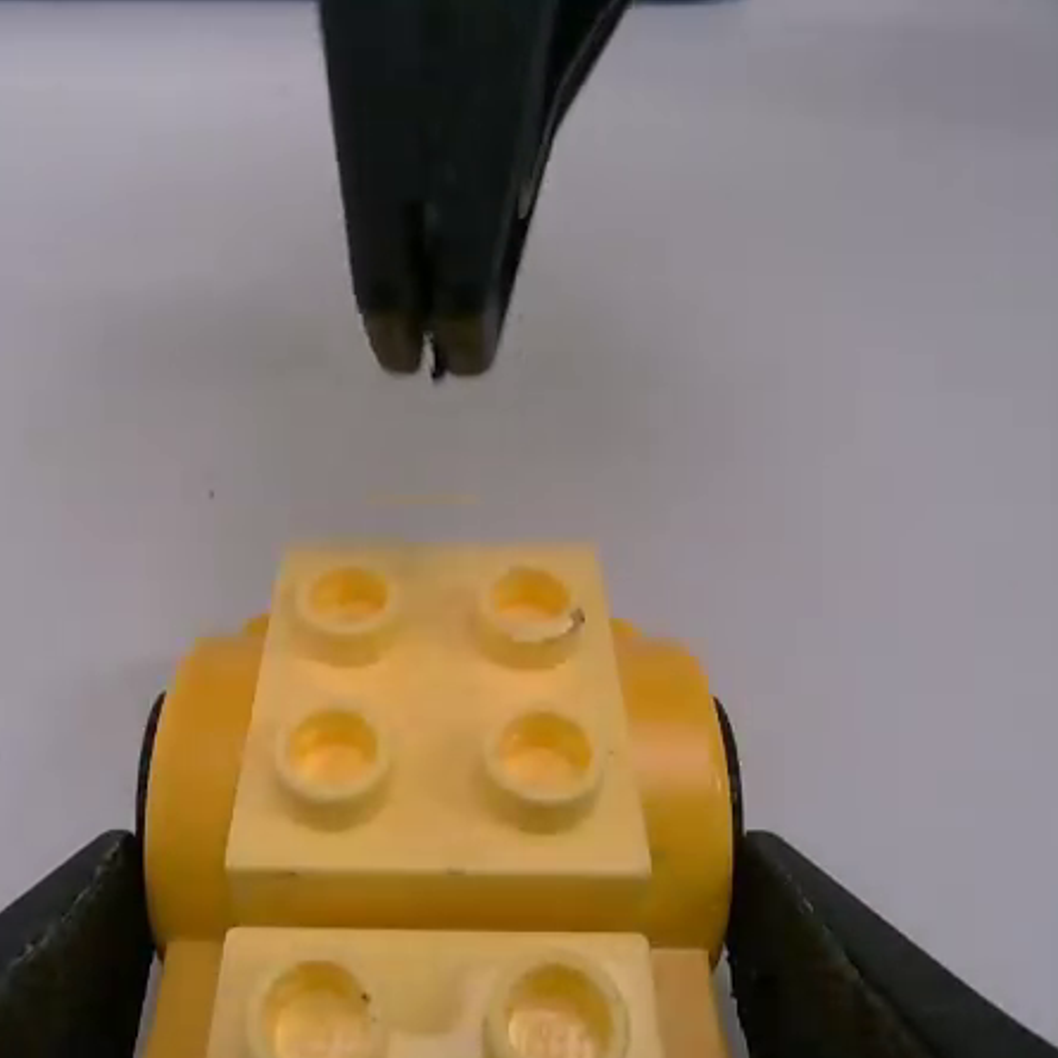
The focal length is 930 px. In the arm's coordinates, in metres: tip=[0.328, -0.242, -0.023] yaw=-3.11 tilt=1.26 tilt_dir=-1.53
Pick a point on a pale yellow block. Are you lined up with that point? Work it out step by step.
Pale yellow block: pixel (334, 1018)
Where the gripper would land, going straight down: (429, 887)
Gap right in the picture: about -0.006 m
Gap up in the picture: about -0.021 m
Picture right, in the arm's axes = (cos(yaw), sin(yaw)) = (cos(-3.11), sin(-3.11)) = (-1.000, -0.032)
Picture up, in the arm's axes = (-sin(yaw), cos(yaw)) = (0.032, -1.000)
Move = gap right * picture right + gap up * picture up = -0.006 * (-1.000, -0.032) + (-0.021) * (0.032, -1.000) = (0.005, 0.021) m
New position = tip + move = (0.328, -0.242) + (0.005, 0.021) = (0.333, -0.221) m
Distance to move = sqrt(0.005^2 + 0.021^2) = 0.022 m
Lined up (within 0.02 m)? 0.022 >= 0.02, so no
